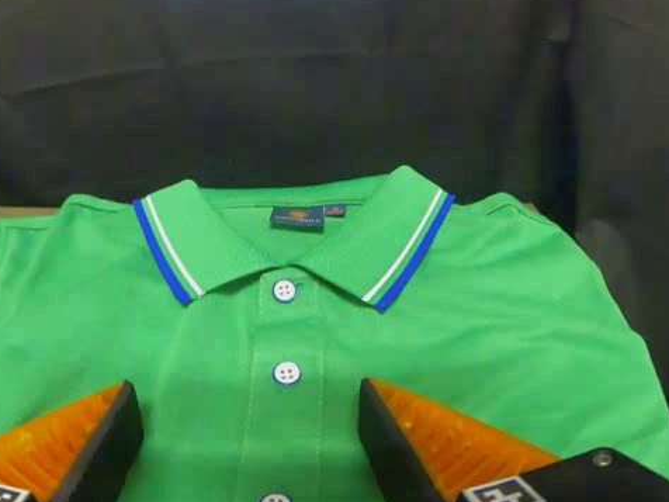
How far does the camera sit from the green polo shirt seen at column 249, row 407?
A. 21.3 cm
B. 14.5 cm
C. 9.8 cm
B
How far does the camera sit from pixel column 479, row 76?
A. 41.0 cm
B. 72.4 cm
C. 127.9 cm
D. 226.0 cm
B
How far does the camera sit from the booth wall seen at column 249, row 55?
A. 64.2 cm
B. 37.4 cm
A
